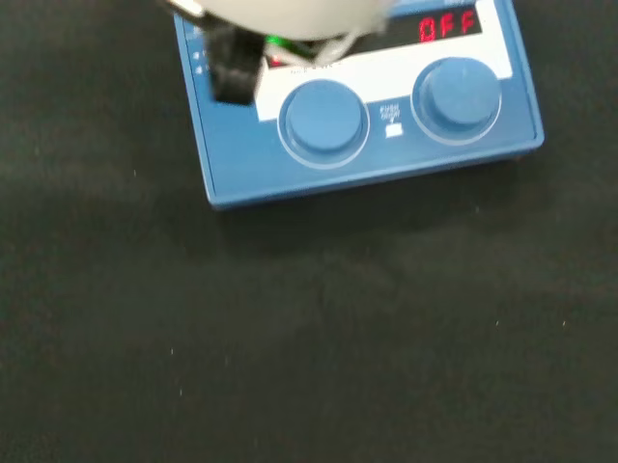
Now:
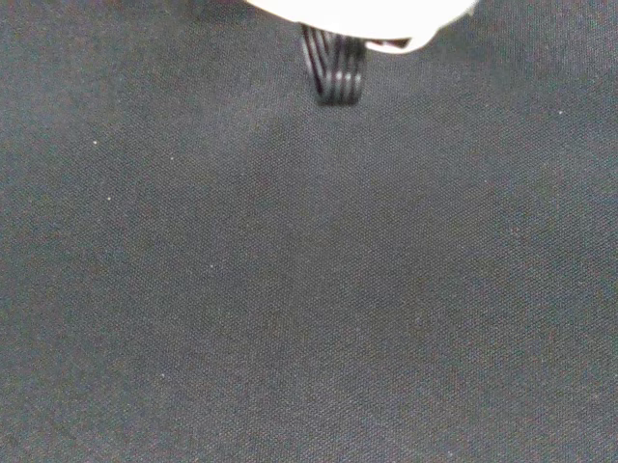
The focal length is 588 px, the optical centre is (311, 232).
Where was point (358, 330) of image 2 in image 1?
out of view
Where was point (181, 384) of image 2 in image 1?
out of view
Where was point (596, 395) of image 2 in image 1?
out of view
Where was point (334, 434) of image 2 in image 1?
out of view
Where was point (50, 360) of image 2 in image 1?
out of view
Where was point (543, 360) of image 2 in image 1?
out of view
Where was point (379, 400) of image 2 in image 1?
out of view
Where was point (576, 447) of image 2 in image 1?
out of view
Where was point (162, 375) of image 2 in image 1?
out of view
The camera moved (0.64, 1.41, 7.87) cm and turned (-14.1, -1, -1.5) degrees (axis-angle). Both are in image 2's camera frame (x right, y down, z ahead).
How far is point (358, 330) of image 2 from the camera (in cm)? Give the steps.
In image 1: out of view, so can't triangulate
Depth ~ 17.0 cm
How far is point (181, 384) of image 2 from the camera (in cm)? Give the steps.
In image 1: out of view, so can't triangulate
Depth ~ 16.6 cm
